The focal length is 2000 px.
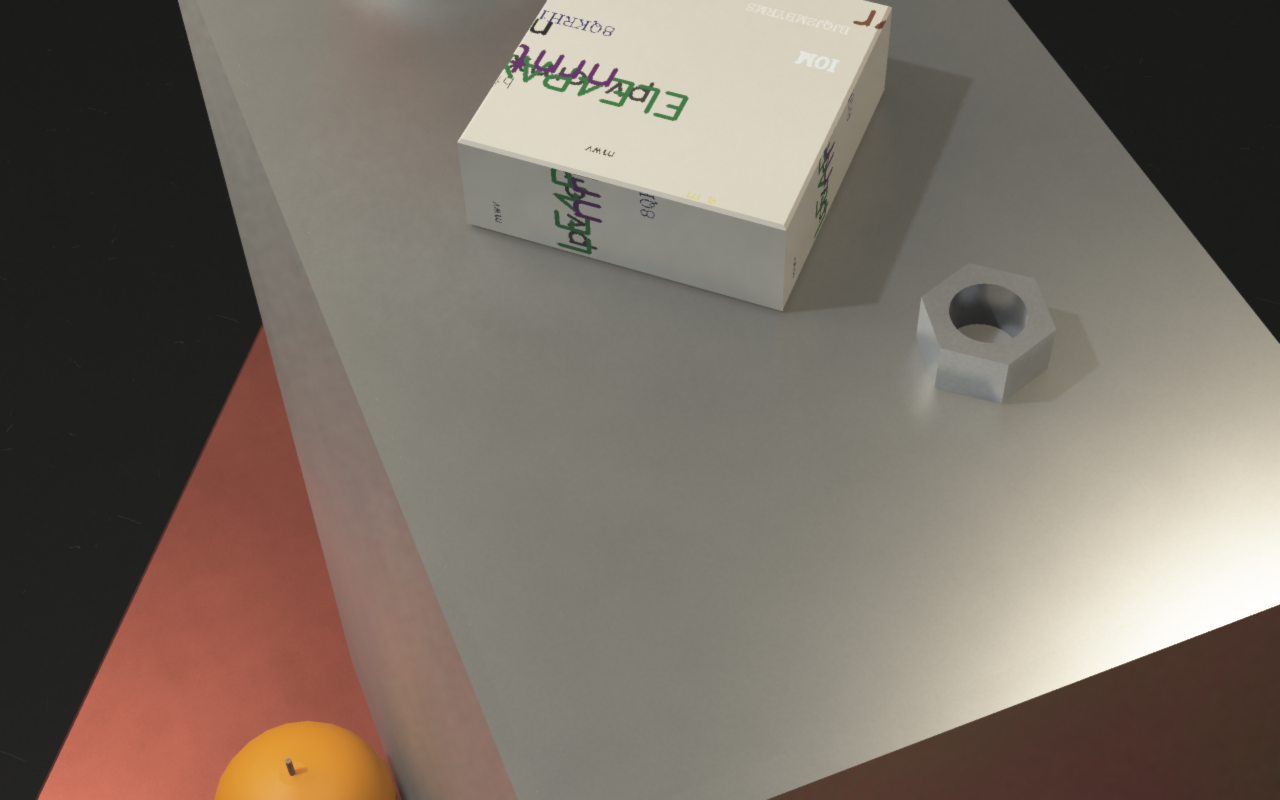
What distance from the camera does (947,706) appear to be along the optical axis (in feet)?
1.269

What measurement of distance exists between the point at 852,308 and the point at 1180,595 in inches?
3.87

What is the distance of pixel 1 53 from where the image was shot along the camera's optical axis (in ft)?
7.298

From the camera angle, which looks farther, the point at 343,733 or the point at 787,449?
the point at 343,733

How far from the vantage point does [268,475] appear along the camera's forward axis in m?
0.957

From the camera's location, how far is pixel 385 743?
32.66 inches

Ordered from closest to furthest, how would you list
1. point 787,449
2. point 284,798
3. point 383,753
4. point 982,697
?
point 982,697 < point 787,449 < point 284,798 < point 383,753

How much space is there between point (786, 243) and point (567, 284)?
54mm

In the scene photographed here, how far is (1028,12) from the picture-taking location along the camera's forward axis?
2.227 metres

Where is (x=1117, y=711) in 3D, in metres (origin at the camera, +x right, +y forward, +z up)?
(0.097, 0.408, -0.064)

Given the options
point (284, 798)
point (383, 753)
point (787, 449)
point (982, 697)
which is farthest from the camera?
point (383, 753)

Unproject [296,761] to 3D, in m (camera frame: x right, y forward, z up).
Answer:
(-0.135, 0.785, -0.142)

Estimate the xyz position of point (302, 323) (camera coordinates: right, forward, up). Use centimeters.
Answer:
(-8.8, 52.4, 2.0)

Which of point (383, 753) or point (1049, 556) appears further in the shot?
point (383, 753)

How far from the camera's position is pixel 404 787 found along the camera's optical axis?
31.18 inches

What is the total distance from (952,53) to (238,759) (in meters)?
0.444

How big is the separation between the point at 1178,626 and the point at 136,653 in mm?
604

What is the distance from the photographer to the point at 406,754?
70.1cm

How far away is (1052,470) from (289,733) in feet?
1.494

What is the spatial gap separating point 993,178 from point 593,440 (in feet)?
0.397

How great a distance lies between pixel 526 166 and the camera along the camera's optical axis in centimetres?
44.6

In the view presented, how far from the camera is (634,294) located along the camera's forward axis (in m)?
0.455
